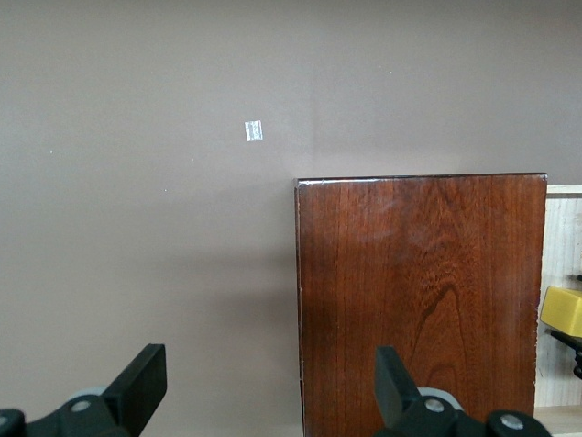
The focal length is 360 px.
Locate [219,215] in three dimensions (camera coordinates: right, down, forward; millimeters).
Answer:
(-113, -5, 563)

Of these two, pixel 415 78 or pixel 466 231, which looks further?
pixel 415 78

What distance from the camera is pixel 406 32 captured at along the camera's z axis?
0.541 meters

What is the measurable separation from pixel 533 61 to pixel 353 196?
435 millimetres

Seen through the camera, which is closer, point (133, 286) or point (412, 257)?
point (412, 257)

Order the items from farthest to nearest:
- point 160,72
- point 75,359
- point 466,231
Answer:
point 75,359, point 160,72, point 466,231

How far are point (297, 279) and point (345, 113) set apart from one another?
26.7 centimetres

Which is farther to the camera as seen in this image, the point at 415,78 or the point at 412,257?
the point at 415,78

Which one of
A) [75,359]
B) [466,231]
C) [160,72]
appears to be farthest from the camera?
[75,359]

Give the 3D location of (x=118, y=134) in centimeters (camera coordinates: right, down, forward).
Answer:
(-26.5, -12.9, 54.7)

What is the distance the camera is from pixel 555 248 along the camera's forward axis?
1.519 ft

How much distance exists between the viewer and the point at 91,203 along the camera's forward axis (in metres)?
0.556

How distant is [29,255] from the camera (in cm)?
56.3

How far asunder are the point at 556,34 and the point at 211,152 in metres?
0.566

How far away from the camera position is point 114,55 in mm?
534

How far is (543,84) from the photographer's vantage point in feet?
1.818

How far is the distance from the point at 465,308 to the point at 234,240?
34.3cm

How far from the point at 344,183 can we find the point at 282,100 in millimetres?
251

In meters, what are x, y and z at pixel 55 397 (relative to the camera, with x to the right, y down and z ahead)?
(-0.393, 0.297, 0.586)

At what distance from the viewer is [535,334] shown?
0.376m

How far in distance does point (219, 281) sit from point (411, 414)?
1.638 ft

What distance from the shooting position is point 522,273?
36.8cm

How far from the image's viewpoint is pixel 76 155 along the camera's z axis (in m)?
0.548
